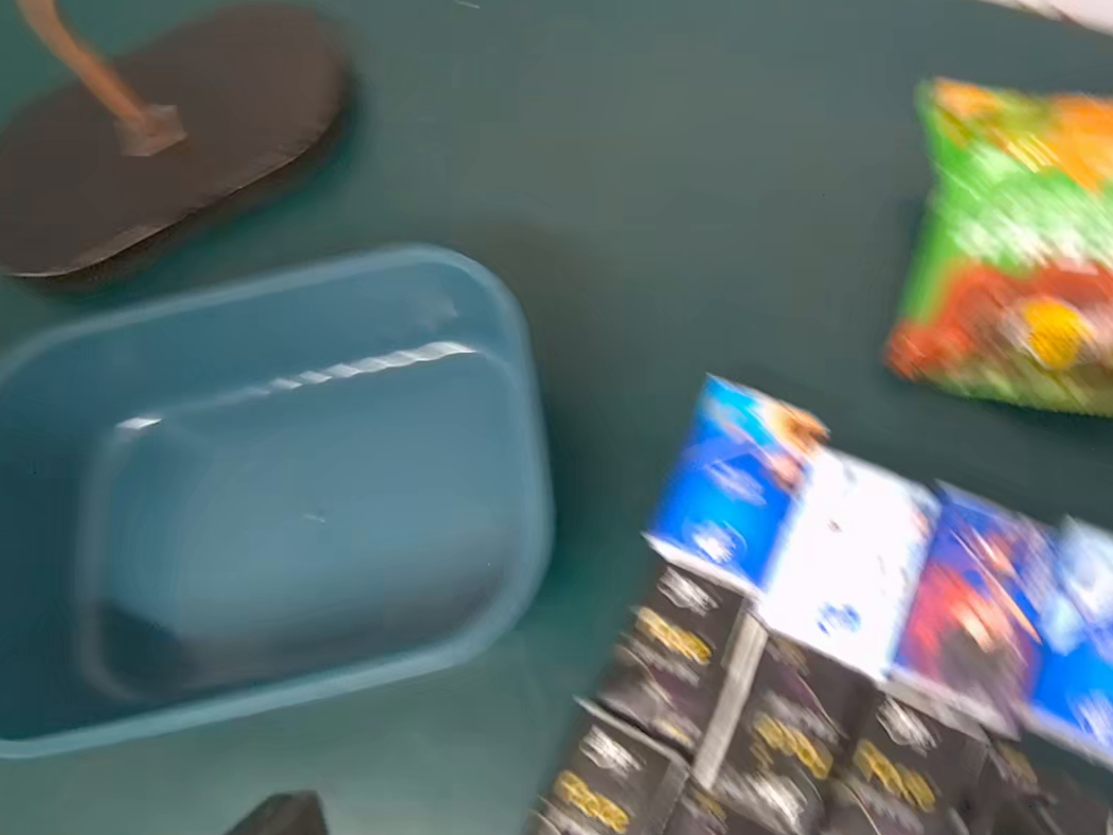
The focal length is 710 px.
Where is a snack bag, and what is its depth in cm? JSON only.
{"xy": [1077, 190], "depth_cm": 31.7}
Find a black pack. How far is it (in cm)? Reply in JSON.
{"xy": [604, 807], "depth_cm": 28.2}
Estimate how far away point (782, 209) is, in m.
0.39
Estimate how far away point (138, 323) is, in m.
0.33
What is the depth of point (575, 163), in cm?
40.3
